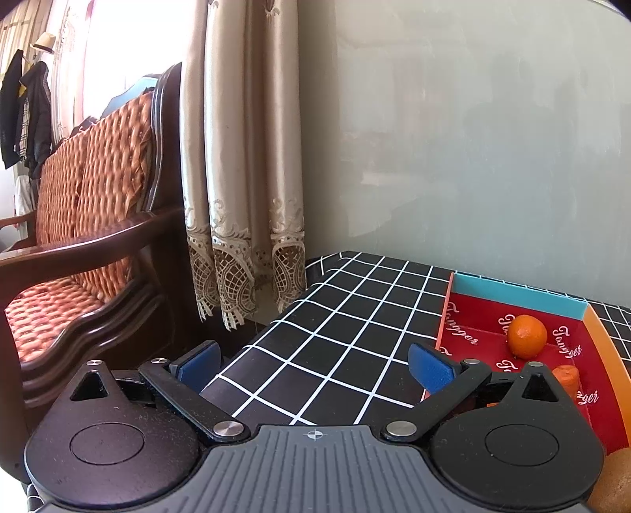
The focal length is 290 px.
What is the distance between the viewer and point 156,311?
541 mm

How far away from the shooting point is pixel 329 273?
1.332 feet

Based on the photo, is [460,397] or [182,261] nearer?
[460,397]

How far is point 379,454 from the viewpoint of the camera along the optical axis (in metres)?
0.052

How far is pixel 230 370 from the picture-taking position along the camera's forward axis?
0.761 ft

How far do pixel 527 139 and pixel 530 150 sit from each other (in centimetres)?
1.8

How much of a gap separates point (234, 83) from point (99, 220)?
501mm

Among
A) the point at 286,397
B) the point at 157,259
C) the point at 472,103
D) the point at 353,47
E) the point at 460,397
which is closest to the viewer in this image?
the point at 460,397

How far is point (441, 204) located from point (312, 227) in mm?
247

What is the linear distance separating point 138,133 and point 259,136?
0.989ft

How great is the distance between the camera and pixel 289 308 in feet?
1.062

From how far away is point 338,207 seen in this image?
1.739 feet

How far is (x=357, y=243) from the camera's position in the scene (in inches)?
21.11

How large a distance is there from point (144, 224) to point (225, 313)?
218 millimetres

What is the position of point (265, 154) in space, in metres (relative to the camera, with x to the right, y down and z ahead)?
(-0.084, -0.200, 0.466)

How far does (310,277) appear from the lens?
52.8cm

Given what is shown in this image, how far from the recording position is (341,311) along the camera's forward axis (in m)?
0.320

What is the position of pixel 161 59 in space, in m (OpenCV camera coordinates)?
(-0.513, -0.714, 0.692)

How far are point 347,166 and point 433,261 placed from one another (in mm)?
223

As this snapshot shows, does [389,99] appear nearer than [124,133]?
Yes

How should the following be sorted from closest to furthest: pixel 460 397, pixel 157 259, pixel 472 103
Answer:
pixel 460 397, pixel 472 103, pixel 157 259

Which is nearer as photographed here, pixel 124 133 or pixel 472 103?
pixel 472 103

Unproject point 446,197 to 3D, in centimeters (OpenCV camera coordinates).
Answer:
(21.1, -12.1, 43.1)
